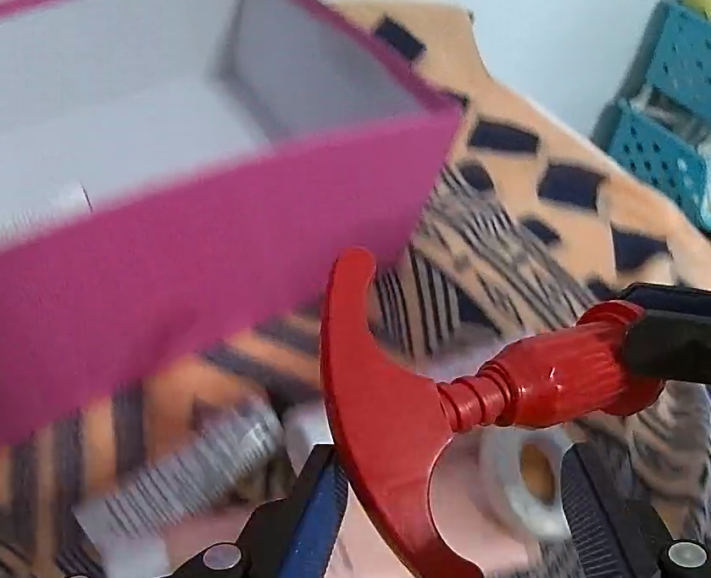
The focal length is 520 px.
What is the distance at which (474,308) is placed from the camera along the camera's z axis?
0.910ft

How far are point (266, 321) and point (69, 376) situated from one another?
3.87 inches

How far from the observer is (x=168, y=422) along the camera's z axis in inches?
8.05

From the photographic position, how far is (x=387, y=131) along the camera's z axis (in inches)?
7.72

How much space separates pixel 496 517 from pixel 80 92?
0.36 meters

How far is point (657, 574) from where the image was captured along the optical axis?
0.06 m

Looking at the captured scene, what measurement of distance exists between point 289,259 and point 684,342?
0.16 metres

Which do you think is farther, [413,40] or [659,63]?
[659,63]

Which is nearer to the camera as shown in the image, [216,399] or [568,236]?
[216,399]

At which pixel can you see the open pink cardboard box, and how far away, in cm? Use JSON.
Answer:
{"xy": [114, 199], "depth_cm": 14.3}

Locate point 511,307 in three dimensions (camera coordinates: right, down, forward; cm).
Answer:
(8.6, 1.0, 28.2)

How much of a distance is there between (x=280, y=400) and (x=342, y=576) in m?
0.09

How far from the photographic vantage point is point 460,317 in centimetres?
27.1

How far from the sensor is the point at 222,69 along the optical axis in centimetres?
37.4

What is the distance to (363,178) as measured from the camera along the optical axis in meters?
0.21

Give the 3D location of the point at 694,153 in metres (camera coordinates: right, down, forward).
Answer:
(0.527, -0.227, 0.685)

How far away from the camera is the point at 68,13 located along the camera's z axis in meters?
0.27

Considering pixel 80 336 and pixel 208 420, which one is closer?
pixel 80 336
